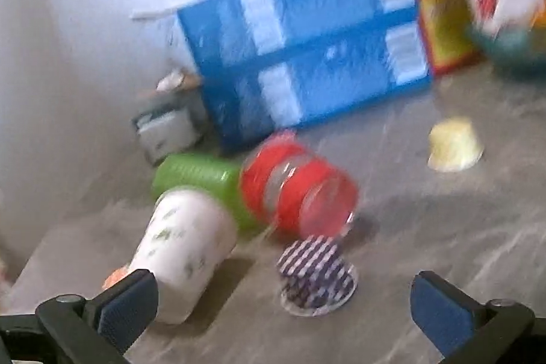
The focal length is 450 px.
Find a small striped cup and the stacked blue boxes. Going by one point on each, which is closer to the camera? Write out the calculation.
Small striped cup: at (314, 271), depth ~ 25.3 cm
Stacked blue boxes: at (309, 51), depth ~ 55.4 cm
Comparison: 25.3 < 55.4
Closer: small striped cup
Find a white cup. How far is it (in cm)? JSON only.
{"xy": [182, 250], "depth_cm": 28.6}
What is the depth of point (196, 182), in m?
0.37
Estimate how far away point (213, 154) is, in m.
0.61
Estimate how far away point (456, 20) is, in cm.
59.0
